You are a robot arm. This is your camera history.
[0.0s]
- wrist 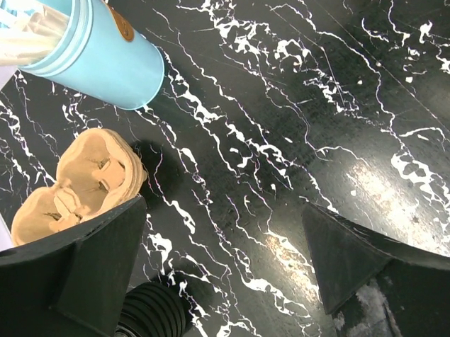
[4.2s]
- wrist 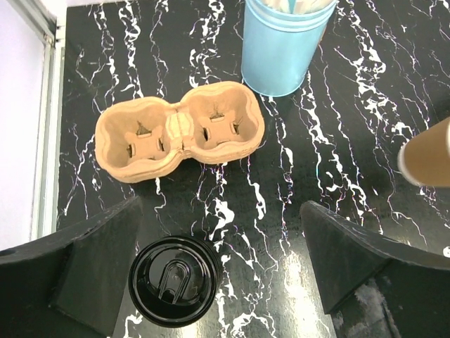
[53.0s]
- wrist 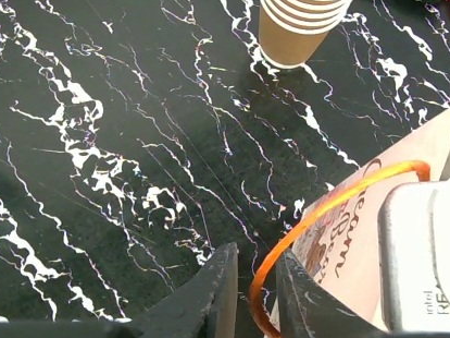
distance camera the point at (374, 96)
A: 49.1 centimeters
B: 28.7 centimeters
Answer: A
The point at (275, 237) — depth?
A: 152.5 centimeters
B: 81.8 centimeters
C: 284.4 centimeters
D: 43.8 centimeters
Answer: D
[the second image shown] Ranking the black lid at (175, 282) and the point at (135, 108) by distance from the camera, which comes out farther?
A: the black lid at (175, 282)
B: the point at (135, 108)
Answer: B
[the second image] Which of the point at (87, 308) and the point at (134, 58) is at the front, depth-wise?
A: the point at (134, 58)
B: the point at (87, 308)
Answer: B
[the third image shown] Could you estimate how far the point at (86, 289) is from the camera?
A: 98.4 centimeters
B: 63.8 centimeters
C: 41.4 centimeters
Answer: C
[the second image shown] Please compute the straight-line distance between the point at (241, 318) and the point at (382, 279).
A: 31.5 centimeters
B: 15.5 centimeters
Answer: A
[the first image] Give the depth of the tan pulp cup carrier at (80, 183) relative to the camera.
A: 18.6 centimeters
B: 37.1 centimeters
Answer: B
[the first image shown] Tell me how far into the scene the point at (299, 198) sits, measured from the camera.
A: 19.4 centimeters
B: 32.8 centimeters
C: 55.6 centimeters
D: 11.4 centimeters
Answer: B
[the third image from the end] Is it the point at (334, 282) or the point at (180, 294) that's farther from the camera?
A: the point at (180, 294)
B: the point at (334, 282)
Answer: A
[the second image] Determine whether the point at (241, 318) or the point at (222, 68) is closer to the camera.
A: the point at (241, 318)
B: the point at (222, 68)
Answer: A
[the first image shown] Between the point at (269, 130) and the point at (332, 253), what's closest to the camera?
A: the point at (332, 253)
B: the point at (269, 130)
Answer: A
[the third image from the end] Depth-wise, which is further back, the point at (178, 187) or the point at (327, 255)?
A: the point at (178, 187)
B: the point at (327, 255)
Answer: A
